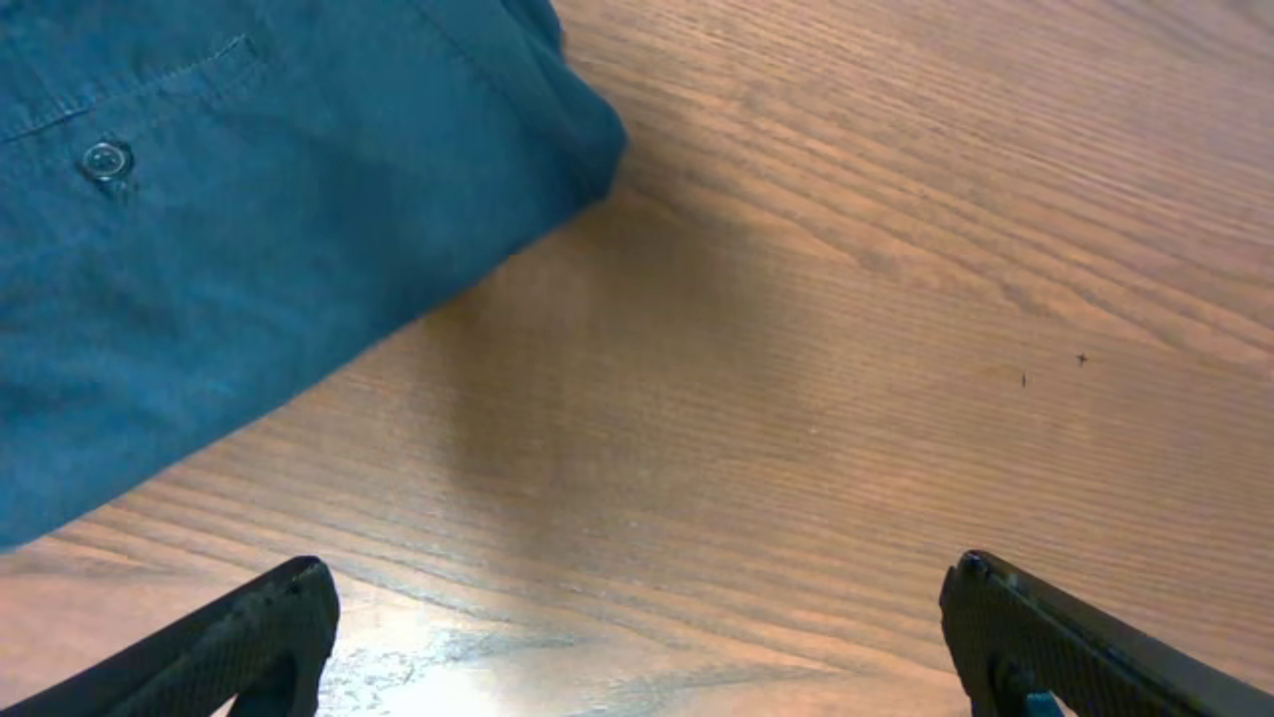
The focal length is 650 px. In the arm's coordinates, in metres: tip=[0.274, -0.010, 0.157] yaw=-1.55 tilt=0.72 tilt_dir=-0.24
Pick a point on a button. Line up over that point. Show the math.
Button: pixel (104, 162)
Going straight down, the gripper lands at: (544, 541)
Offset right in the picture ≈ -0.159 m
Offset up in the picture ≈ 0.127 m
Picture right, in the arm's axes = (cos(yaw), sin(yaw)) = (cos(-1.55), sin(-1.55)) = (0.021, -1.000)
Picture up, in the arm's axes = (-sin(yaw), cos(yaw)) = (1.000, 0.021)
Move = offset right × picture right + offset up × picture up = -0.159 × (0.021, -1.000) + 0.127 × (1.000, 0.021) = (0.124, 0.162) m
New position = tip + move = (0.274, -0.010) + (0.124, 0.162) = (0.398, 0.152) m
Length of the move = √(0.124² + 0.162²) = 0.204 m
Lined up to begin with (within 0.02 m)? 0.204 ≥ 0.02, so no
